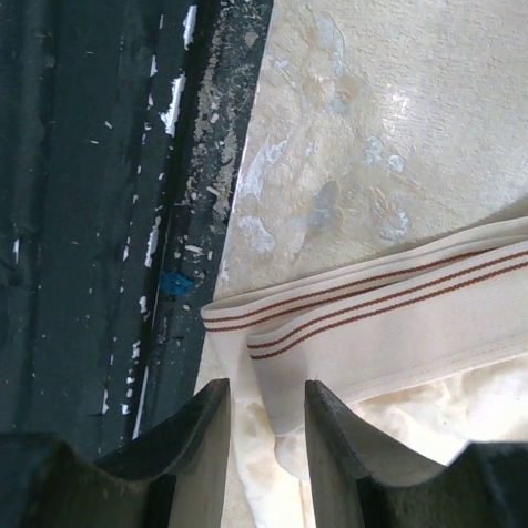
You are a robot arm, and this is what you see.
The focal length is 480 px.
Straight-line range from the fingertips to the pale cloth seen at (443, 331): 2.3 in.
